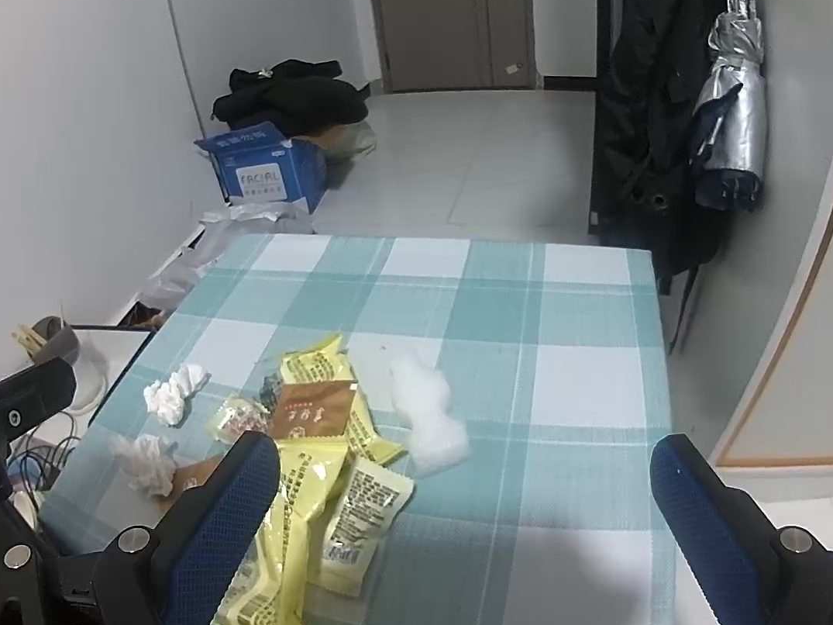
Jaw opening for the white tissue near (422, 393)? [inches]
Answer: 1.2 inches
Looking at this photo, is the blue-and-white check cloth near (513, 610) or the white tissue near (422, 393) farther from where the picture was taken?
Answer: the white tissue
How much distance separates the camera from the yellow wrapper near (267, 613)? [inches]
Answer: 7.2 inches
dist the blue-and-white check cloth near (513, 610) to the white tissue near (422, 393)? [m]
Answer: 0.143 meters
